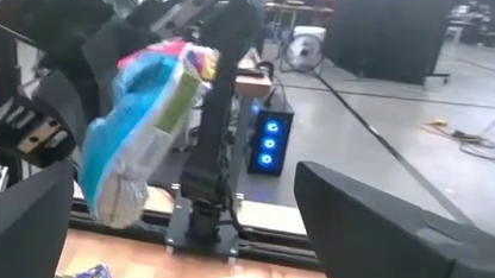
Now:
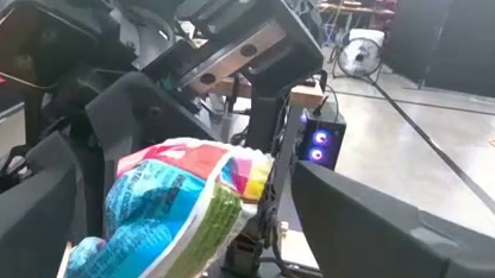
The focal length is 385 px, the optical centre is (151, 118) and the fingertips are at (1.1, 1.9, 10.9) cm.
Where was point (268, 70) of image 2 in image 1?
[214, 20]
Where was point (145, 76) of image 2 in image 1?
[125, 22]
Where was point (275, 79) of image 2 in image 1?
[220, 28]
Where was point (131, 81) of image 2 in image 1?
[114, 25]
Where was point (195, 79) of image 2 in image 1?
[160, 26]
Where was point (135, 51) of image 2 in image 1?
[113, 8]
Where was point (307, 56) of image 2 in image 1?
[242, 9]
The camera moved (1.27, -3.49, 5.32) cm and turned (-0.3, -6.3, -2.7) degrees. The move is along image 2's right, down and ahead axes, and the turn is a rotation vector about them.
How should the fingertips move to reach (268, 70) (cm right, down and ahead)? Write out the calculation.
Match in image 1: (214, 20)
Lens distortion: small
With the camera's turn undone = (214, 20) rotated by (0.3, 6.3, 2.7) degrees = (263, 20)
Disparity in y = 20 - 70 = -50 px
Pixels from centre = 20 - 118 = -98 px
Depth = (focal length · move down - pixels from centre · move ahead) / disparity = (385 · (-3.49) - (-98) · 5.32) / (-50) = (-1343.65 - (-521.36)) / (-50) = -822.29 / (-50) = 16.4 cm
Right of the camera = (x - centre x) · depth / focal length = (268 - 151) · 16.4 / 385 = 5.0 cm
Down from the camera = (y - centre y) · depth / focal length = (70 - 118) · 16.4 / 385 = -2.0 cm
From the fingertips = (right, down, depth) - fingertips = (5.0, -2.0, 16.4) - (1.1, 1.9, 10.9) = (3.9, -3.9, 5.5) cm
Between the fingers? no
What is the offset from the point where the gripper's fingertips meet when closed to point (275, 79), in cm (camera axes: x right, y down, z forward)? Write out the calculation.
Match in image 1: (220, 28)
Lens distortion: small
With the camera's turn undone = (220, 28) rotated by (0.3, 6.3, 2.7) degrees = (269, 28)
Disparity in y = 28 - 79 = -51 px
Pixels from centre = 28 - 118 = -90 px
Depth = (focal length · move down - pixels from centre · move ahead) / disparity = (385 · (-3.49) - (-90) · 5.32) / (-51) = (-1343.65 - (-478.8)) / (-51) = -864.85 / (-51) = 17.0 cm
Right of the camera = (x - centre x) · depth / focal length = (275 - 151) · 17.0 / 385 = 5.5 cm
Down from the camera = (y - centre y) · depth / focal length = (79 - 118) · 17.0 / 385 = -1.7 cm
From the fingertips = (right, down, depth) - fingertips = (5.5, -1.7, 17.0) - (1.1, 1.9, 10.9) = (4.4, -3.6, 6.1) cm
Between the fingers? no
